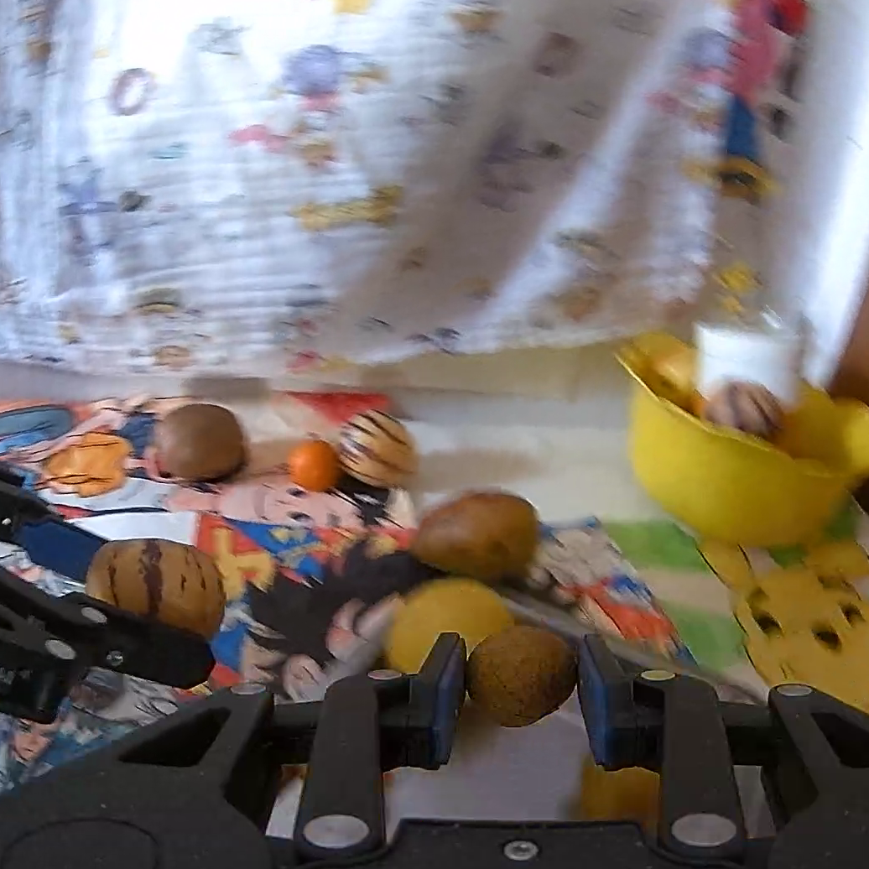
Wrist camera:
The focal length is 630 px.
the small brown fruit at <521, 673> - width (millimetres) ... 25
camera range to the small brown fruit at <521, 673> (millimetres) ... 140
